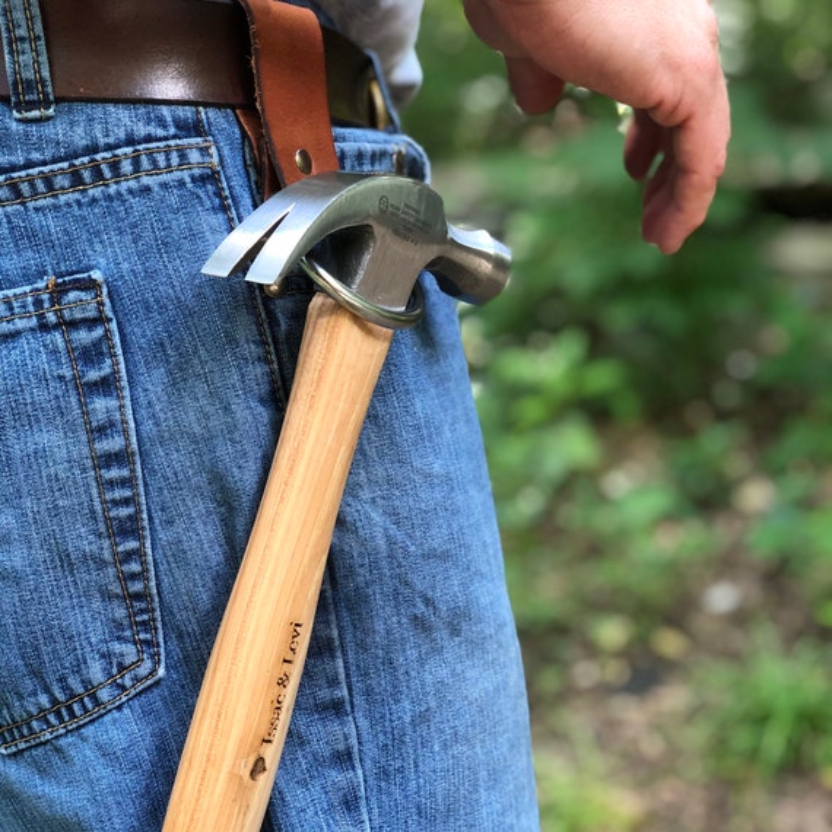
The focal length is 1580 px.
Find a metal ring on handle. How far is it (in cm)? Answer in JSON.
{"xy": [364, 302], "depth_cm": 65.0}
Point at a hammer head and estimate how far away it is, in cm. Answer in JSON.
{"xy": [364, 243], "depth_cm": 66.7}
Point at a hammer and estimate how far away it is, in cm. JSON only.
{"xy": [311, 453], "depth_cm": 64.8}
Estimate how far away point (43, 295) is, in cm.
63.8
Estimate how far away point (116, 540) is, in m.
0.654
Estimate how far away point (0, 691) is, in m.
0.660
